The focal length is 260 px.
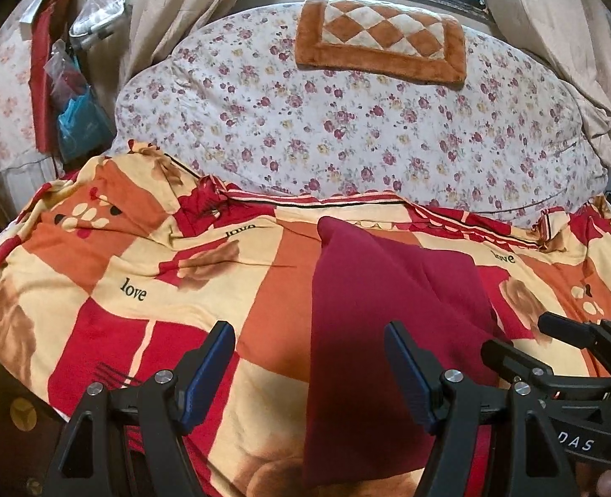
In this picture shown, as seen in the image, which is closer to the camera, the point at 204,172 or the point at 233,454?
the point at 233,454

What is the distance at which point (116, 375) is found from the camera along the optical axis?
207mm

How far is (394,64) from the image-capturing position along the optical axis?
43.1 cm

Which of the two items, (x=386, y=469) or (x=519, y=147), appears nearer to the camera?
(x=386, y=469)

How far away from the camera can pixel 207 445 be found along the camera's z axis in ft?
0.545

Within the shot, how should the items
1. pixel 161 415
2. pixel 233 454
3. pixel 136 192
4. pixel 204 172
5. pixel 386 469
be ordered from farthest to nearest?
1. pixel 204 172
2. pixel 136 192
3. pixel 233 454
4. pixel 386 469
5. pixel 161 415

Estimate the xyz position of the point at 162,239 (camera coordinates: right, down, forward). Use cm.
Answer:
(-25.2, -1.8, 40.6)

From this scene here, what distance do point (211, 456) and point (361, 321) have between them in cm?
18.0

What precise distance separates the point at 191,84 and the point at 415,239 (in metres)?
0.647

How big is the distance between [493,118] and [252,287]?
648 mm

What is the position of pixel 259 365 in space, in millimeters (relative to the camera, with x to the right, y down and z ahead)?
(-46, 114, 232)

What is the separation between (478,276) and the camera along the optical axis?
23.8cm

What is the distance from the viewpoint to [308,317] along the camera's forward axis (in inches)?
11.21

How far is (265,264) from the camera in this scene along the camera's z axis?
1.183ft

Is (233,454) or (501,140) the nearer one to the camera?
(233,454)

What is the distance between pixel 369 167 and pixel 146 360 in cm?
50.0

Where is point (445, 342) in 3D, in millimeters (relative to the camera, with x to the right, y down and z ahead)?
(118, 78, 184)

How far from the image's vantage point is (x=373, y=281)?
227 millimetres

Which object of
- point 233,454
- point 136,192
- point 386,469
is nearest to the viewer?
point 386,469

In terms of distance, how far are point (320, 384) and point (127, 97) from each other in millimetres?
862

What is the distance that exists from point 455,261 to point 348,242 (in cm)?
12.8

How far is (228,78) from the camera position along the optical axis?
19.94 inches

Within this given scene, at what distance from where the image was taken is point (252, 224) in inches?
17.50
